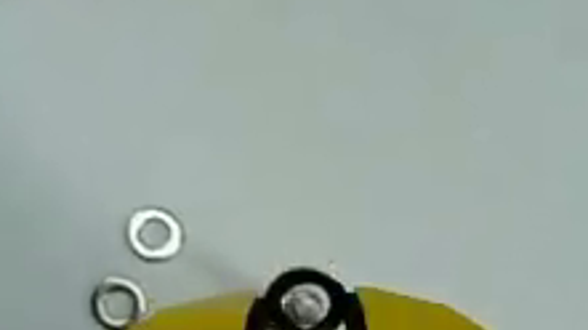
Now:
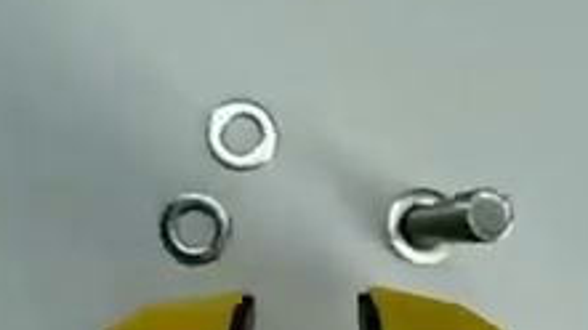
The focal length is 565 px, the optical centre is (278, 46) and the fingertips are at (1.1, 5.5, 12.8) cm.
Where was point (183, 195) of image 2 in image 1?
[108, 279]
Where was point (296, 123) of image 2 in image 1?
[198, 226]
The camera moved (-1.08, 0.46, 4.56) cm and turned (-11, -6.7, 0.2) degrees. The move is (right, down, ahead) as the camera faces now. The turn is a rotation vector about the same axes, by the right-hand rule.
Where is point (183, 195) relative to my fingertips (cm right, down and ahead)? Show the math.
In image 1: (108, 279)
Lens distortion: too large to triangulate
Depth by eye ~ 14.8 cm
Right of the camera ~ -2.6 cm
Down from the camera ~ 4.1 cm
Offset = (right, down, depth) - fingertips = (-2.6, 4.1, 14.8) - (1.1, 5.5, 12.8) = (-3.7, -1.4, 2.0) cm
Between the fingers? no
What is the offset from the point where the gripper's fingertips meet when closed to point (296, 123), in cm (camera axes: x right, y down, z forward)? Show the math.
In image 1: (198, 226)
Lens distortion: too large to triangulate
Depth by eye ~ 15.5 cm
Right of the camera = (x - centre x) * depth / focal length = (296 - 278) * 15.5 / 565 = 0.5 cm
Down from the camera = (y - centre y) * depth / focal length = (123 - 46) * 15.5 / 565 = 2.1 cm
Offset = (right, down, depth) - fingertips = (0.5, 2.1, 15.5) - (1.1, 5.5, 12.8) = (-0.6, -3.4, 2.7) cm
Between the fingers? no
